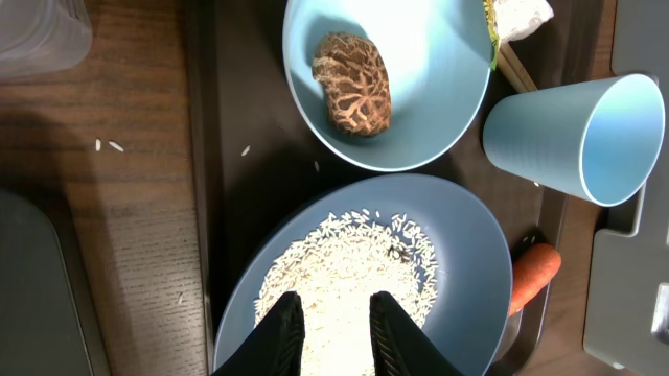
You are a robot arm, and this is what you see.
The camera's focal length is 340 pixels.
Q: Is it untrue that the rice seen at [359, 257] is not right of the light-blue cup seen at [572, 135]?
A: No
Q: If the rice and the light-blue cup were packed into a tray keeping their left-to-right order from the photo, which end would the light-blue cup go in, right or left?
A: Right
Q: If something struck the large blue bowl seen at [465, 322] on its left as seen in the photo, would the large blue bowl seen at [465, 322] move toward the edge or the middle of the frame?
A: The edge
